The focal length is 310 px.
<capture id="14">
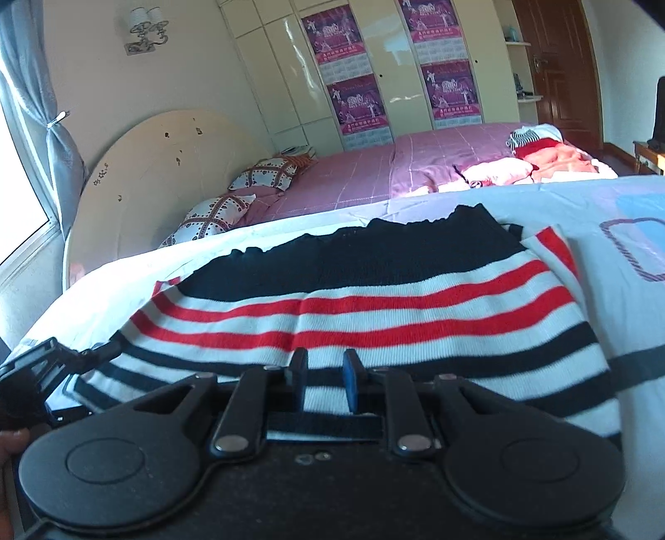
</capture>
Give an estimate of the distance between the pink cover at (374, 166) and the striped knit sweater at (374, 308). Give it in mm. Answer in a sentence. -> A string stretched from the pink cover at (374, 166) to the striped knit sweater at (374, 308) would measure 1430 millimeters.
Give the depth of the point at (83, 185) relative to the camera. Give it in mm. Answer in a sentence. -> The estimated depth of the point at (83, 185) from the camera is 895 millimeters.
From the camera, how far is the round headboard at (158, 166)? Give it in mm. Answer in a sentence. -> The round headboard at (158, 166) appears at a camera distance of 1266 millimeters.
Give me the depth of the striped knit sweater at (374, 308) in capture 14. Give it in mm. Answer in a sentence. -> In camera coordinates, the striped knit sweater at (374, 308) in capture 14 has a depth of 226 millimeters.
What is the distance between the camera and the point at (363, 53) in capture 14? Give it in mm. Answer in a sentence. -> The photo places the point at (363, 53) in capture 14 at a depth of 1828 millimeters.
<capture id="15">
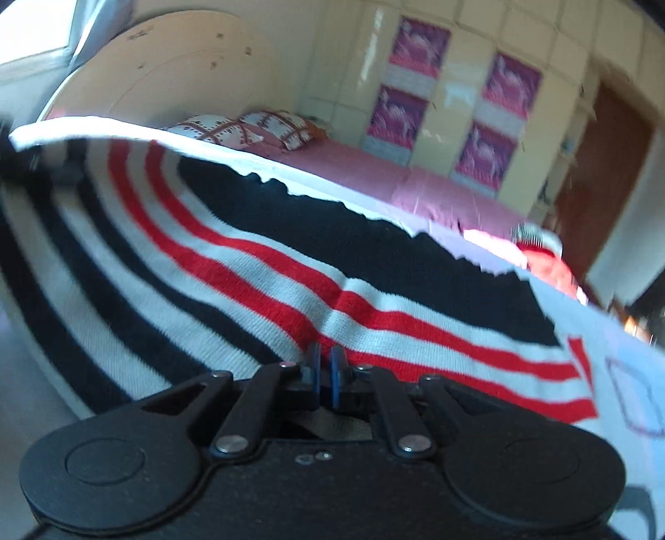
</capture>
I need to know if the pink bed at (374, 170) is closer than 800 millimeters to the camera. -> no
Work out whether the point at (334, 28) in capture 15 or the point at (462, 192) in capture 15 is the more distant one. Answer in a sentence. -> Between the point at (334, 28) in capture 15 and the point at (462, 192) in capture 15, the greater distance from the camera belongs to the point at (334, 28) in capture 15.
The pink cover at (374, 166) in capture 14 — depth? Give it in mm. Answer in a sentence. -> Relative to the camera, the pink cover at (374, 166) in capture 14 sits at a depth of 1496 millimeters.
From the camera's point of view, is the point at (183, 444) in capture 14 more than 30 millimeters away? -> yes
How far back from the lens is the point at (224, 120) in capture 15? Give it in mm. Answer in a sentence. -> The estimated depth of the point at (224, 120) in capture 15 from the camera is 1056 millimeters.
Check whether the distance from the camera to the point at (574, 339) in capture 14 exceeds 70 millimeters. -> yes
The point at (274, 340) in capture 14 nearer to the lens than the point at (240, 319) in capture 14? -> yes
